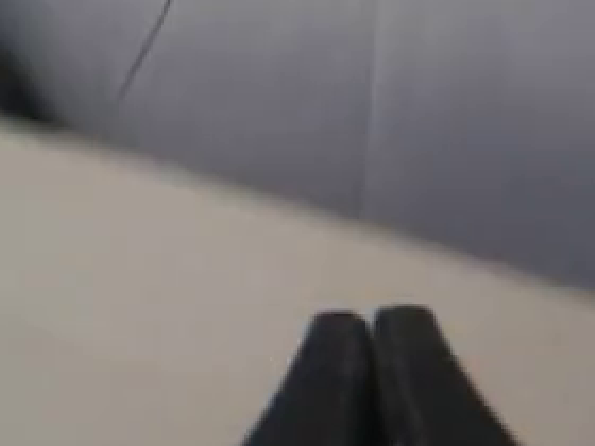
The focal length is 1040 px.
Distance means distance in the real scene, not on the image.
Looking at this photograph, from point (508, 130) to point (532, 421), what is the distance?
0.28 meters

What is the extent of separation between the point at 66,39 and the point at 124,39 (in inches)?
3.06

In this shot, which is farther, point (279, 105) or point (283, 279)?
point (279, 105)

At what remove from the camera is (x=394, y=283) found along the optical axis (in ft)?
2.38

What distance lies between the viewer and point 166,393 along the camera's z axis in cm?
64.6

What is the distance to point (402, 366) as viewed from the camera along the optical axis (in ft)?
0.33

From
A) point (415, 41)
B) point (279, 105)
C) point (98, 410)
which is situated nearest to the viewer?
point (98, 410)

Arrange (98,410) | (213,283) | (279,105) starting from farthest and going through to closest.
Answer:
(279,105) > (213,283) > (98,410)

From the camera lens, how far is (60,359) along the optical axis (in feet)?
2.17

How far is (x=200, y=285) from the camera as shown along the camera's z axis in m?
0.72

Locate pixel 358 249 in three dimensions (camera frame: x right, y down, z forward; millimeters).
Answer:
(43, 19, 753)

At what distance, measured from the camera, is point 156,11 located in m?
0.96

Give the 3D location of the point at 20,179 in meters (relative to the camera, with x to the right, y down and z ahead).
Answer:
(-0.205, -0.033, 0.795)

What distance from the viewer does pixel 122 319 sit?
0.69 metres

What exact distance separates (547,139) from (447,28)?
4.72 inches

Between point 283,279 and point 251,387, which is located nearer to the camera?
point 251,387

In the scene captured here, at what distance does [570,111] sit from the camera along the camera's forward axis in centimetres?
79.8

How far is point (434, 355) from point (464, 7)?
0.72 meters

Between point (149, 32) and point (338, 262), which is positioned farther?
point (149, 32)

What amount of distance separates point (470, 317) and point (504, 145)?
0.20 m

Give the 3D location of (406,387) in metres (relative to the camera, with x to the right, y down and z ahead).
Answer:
(0.010, 0.015, 0.098)

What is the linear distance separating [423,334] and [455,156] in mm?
783

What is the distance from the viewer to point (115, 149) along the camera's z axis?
3.655ft
